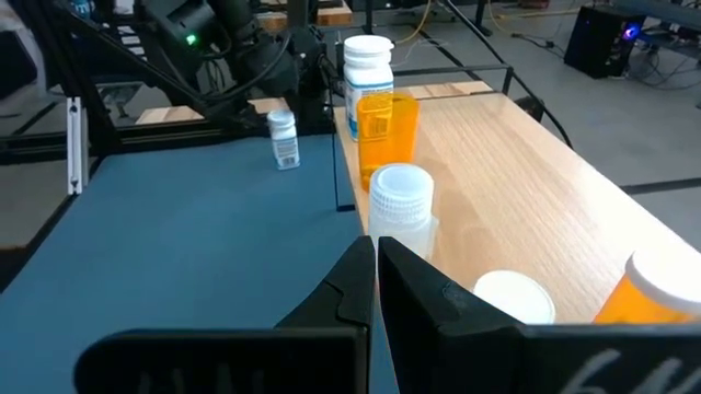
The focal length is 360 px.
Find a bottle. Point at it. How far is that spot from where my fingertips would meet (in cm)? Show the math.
Where the fingertips would meet: at (382, 254), depth: about 10.9 cm
Bottle: at (283, 139), depth: about 53.4 cm
Ahead = object depth - fingertip depth = 53.4 - 10.9 = 42.5 cm
Right of the fingertips: about -10.7 cm
Down from the fingertips: about -10.0 cm
Total distance = sqrt(ahead^2 + right^2 + down^2) = sqrt(42.5^2 + (-10.7)^2 + (-10.0)^2) = 45.0 cm
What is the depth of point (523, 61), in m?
3.347
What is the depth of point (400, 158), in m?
0.253
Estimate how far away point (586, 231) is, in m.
0.228
